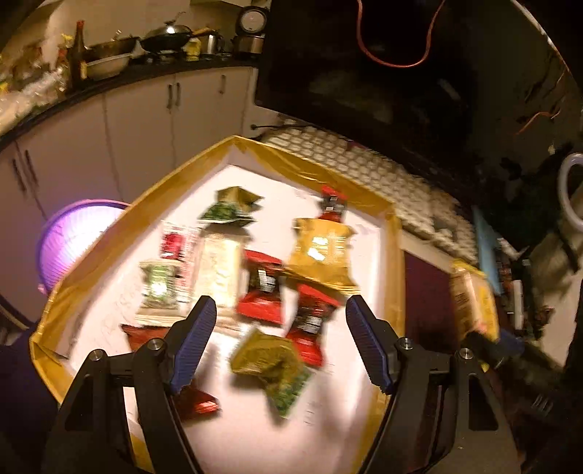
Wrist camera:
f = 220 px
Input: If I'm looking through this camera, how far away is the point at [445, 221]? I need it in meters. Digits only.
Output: 0.305
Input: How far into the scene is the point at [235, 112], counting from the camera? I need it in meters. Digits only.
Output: 1.391
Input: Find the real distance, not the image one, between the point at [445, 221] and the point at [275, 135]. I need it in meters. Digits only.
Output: 0.316
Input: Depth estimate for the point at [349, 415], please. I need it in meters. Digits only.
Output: 0.124
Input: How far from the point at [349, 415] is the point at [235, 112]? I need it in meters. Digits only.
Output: 1.676
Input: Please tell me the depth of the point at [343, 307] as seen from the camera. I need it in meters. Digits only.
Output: 0.189
